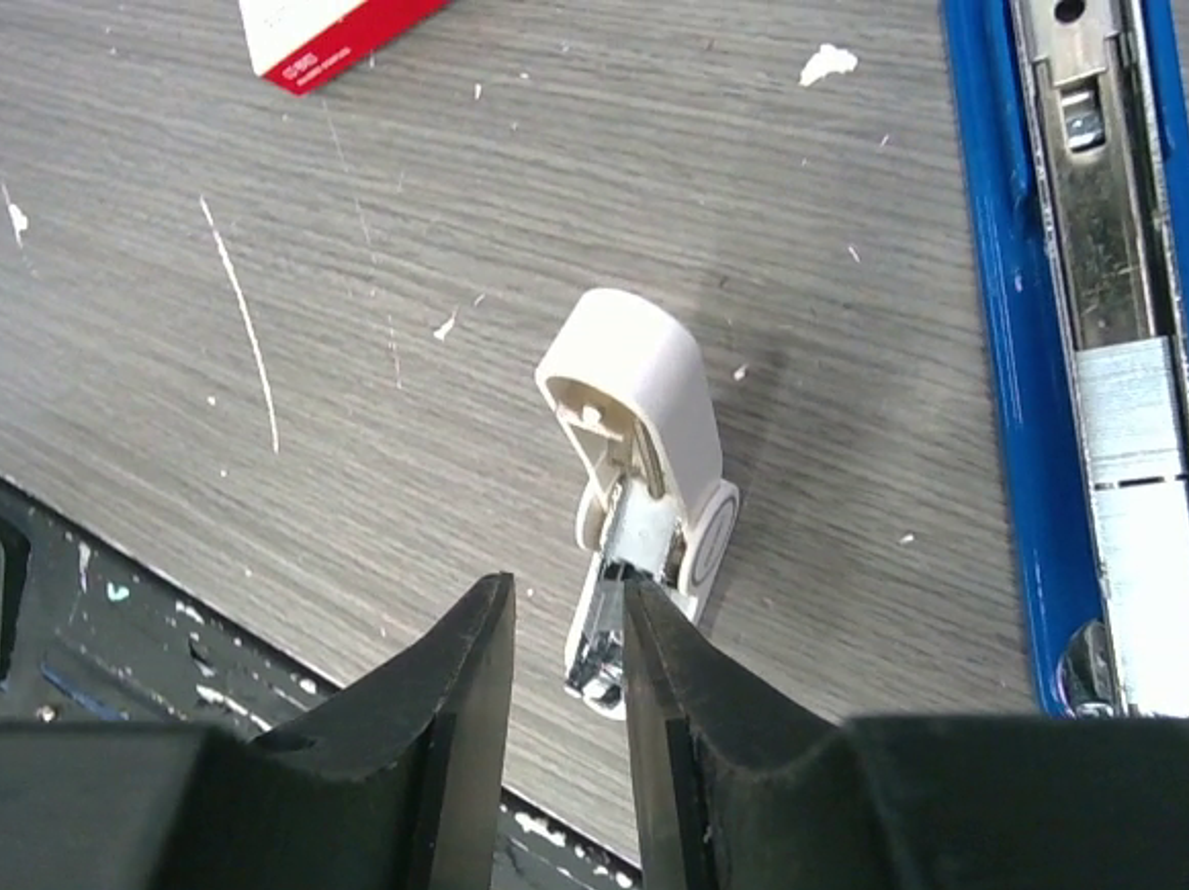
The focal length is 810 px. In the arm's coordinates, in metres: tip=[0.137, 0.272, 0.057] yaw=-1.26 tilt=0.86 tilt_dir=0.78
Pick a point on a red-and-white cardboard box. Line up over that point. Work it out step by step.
Red-and-white cardboard box: pixel (305, 41)
Spot straight below the gripper: (630, 567)
Offset right in the picture ≈ -0.085 m
Offset up in the picture ≈ 0.123 m
Picture right, in the arm's axes = (cos(yaw), sin(yaw)) = (cos(-1.26), sin(-1.26)) = (0.306, -0.952)
Picture up, in the arm's axes = (-sin(yaw), cos(yaw)) = (0.952, 0.306)
Move = offset right × picture right + offset up × picture up = -0.085 × (0.306, -0.952) + 0.123 × (0.952, 0.306) = (0.091, 0.119) m
Target = tip + move = (0.137, 0.272) + (0.091, 0.119) = (0.228, 0.391) m
Distance to move = √(0.091² + 0.119²) = 0.150 m
Lined up before moving (within 0.02 m)? 0.150 ≥ 0.02, so no
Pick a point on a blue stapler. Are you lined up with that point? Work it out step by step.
Blue stapler: pixel (1118, 440)
Spot straight below the gripper: (630, 567)
Offset right in the picture ≈ 0.086 m
Offset up in the picture ≈ 0.030 m
Picture right, in the arm's axes = (cos(yaw), sin(yaw)) = (cos(-1.26), sin(-1.26)) = (0.306, -0.952)
Picture up, in the arm's axes = (-sin(yaw), cos(yaw)) = (0.952, 0.306)
Move = offset right × picture right + offset up × picture up = 0.086 × (0.306, -0.952) + 0.030 × (0.952, 0.306) = (0.055, -0.073) m
Target = tip + move = (0.137, 0.272) + (0.055, -0.073) = (0.192, 0.199) m
Distance to move = √(0.055² + (-0.073)²) = 0.091 m
Lined up (within 0.02 m)? 0.091 ≥ 0.02, so no
